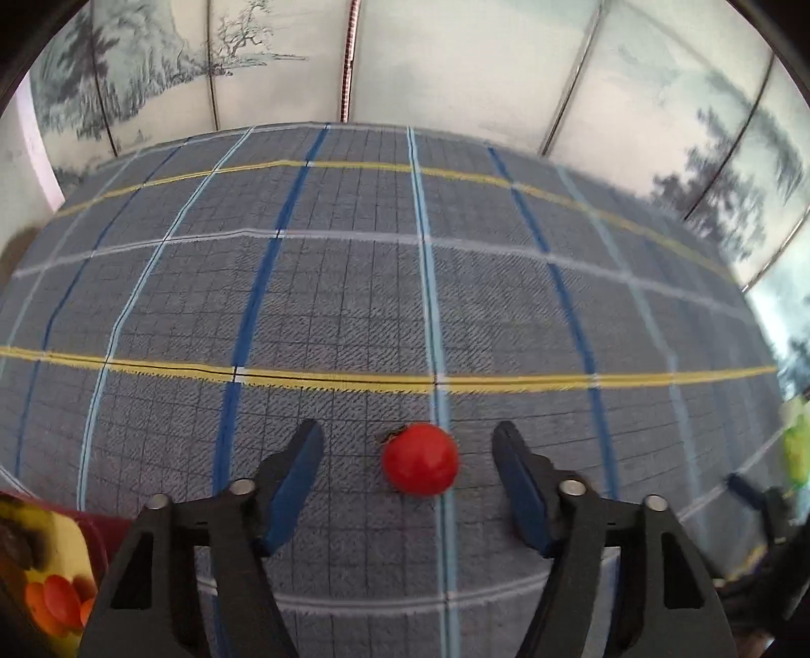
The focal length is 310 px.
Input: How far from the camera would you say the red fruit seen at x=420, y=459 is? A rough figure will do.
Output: About 0.11m from the camera.
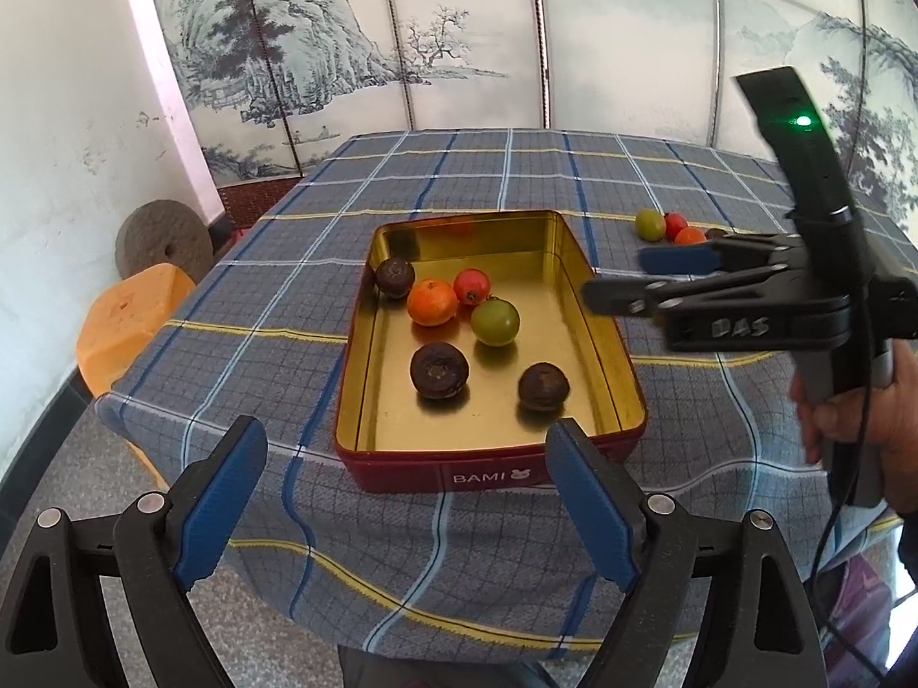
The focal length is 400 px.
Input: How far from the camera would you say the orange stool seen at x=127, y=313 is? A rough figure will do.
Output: About 0.73m from the camera.
